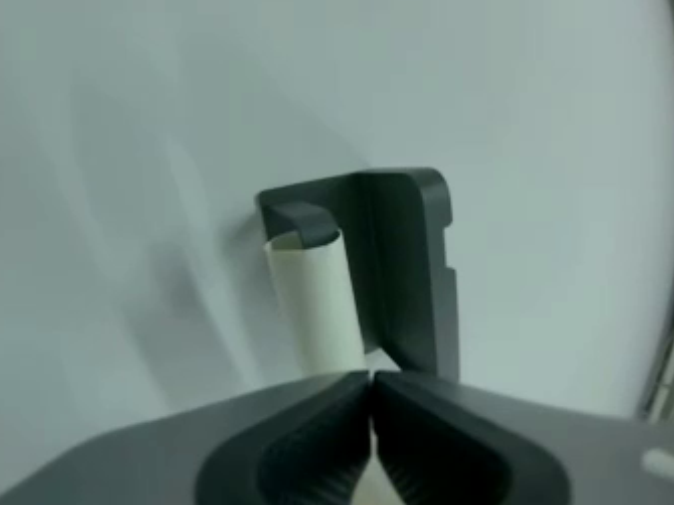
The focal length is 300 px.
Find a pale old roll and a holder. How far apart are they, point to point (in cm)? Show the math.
Pale old roll: at (316, 300), depth: about 15.0 cm
Holder: at (403, 254), depth: about 19.8 cm
Offset across the image: about 5.4 cm
Depth offset = 19.8 - 15.0 = 4.8 cm
Total distance = sqrt(offset across the image^2 + depth offset^2) = sqrt(5.4^2 + 4.8^2) = 7.2 cm
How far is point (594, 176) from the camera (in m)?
0.322
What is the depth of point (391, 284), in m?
0.227
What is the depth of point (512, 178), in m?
0.280
